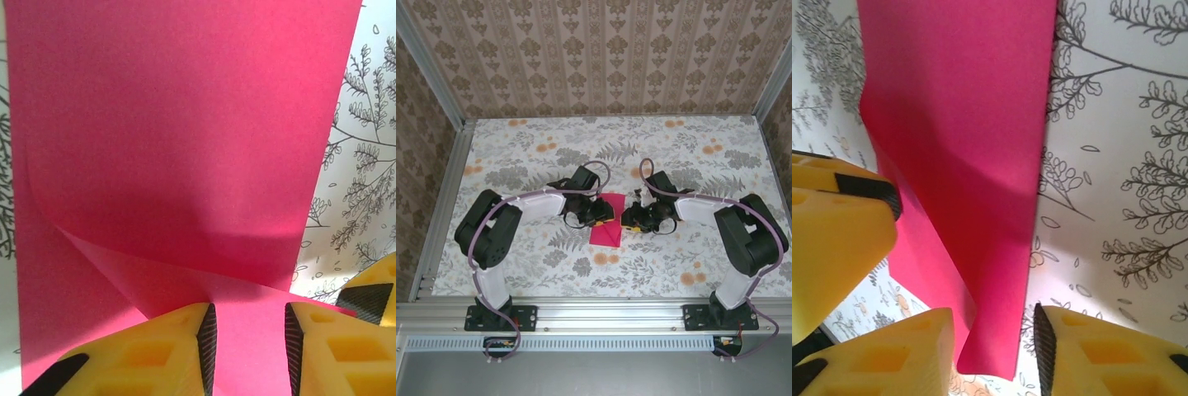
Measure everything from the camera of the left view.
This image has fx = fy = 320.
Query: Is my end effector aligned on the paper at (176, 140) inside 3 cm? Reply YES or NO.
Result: NO
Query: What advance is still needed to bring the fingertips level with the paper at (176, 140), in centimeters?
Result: 1.5
